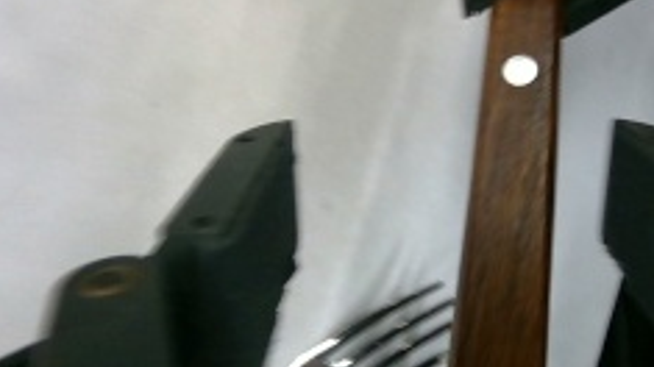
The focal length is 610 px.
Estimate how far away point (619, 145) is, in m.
0.102
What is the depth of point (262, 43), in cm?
17.3
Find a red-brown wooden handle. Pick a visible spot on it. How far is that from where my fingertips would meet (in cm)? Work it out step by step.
Where the fingertips would meet: at (454, 163), depth ≈ 11.4 cm
Red-brown wooden handle: at (499, 323), depth ≈ 10.1 cm
Forward = object depth - fingertip depth = 10.1 - 11.4 = -1.3 cm
Right of the fingertips ≈ 0.7 cm
Down from the fingertips ≈ 2.6 cm
Distance = √(forward² + right² + down²) = √((-1.3)² + 0.7² + 2.6²) = 3.0 cm
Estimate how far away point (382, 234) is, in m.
0.172
